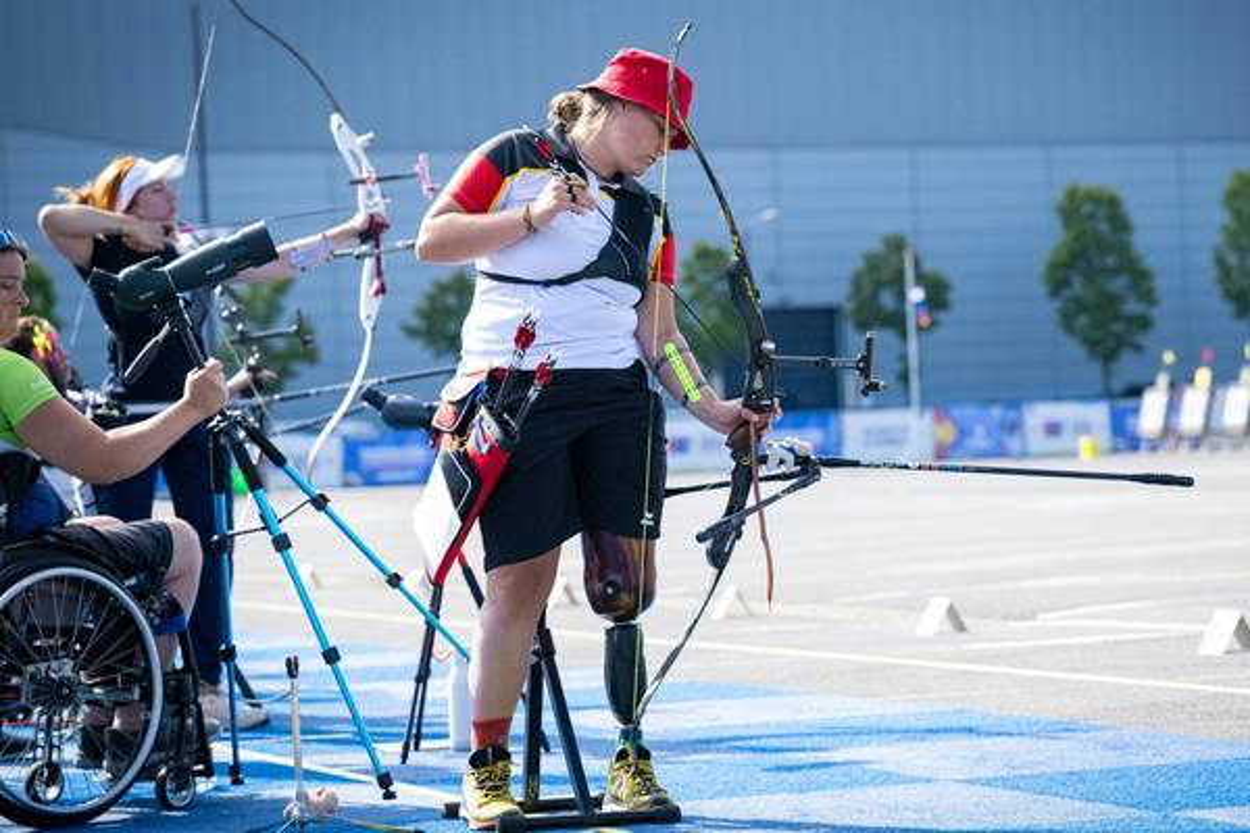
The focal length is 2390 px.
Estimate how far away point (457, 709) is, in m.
7.547
